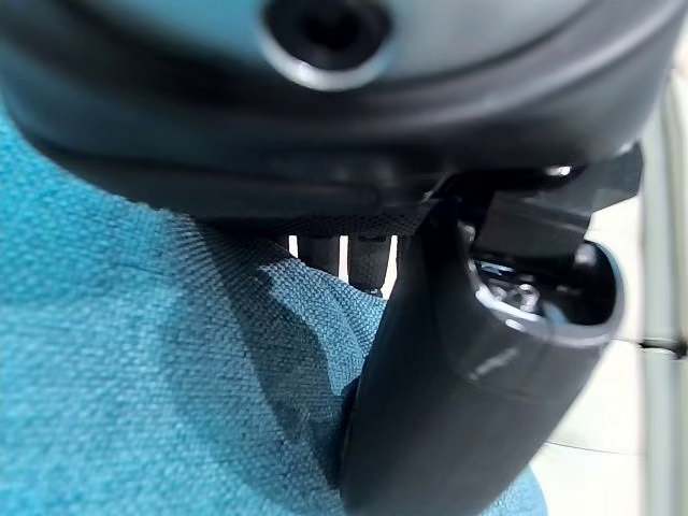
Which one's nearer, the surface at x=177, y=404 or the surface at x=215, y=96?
the surface at x=215, y=96
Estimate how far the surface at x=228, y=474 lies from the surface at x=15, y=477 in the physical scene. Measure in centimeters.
around 3.7 cm
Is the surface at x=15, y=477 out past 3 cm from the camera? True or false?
true
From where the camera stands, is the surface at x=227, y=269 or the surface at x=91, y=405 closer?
the surface at x=91, y=405
